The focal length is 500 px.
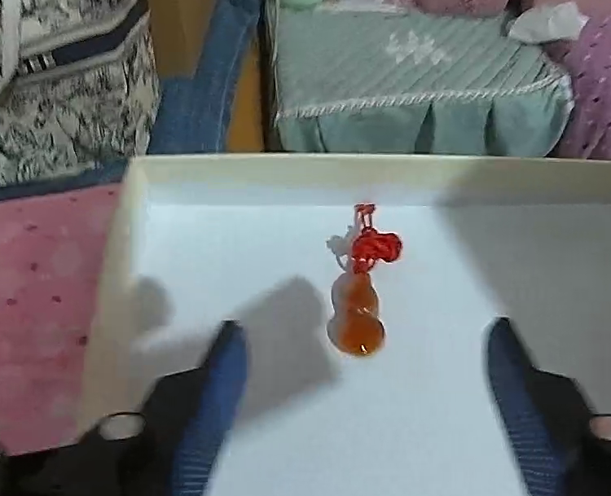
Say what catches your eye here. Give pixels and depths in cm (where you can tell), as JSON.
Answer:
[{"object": "red knotted cord", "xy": [377, 248]}, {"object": "white tray", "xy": [103, 305], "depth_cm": 17.1}, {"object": "orange pendant", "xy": [357, 318], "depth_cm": 19.2}]

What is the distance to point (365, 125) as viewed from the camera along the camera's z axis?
0.686m

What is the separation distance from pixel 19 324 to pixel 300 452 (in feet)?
0.418

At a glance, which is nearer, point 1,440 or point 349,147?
point 1,440

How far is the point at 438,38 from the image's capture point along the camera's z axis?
75.2 centimetres

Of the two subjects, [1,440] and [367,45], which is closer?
[1,440]

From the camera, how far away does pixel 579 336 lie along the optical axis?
191 millimetres

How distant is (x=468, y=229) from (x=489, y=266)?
20mm

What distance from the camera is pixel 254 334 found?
0.640 feet

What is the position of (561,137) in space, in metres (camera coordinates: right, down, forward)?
(0.398, -0.170, 0.699)

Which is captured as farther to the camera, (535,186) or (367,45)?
(367,45)

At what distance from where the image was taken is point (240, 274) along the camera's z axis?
207 millimetres

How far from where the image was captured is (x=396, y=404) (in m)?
0.182

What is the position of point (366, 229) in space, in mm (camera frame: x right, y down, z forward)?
(25, -8, 207)

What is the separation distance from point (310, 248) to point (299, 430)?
2.99 inches

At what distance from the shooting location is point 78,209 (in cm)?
22.5

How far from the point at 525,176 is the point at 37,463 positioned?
0.677 feet

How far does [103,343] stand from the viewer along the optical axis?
0.553ft
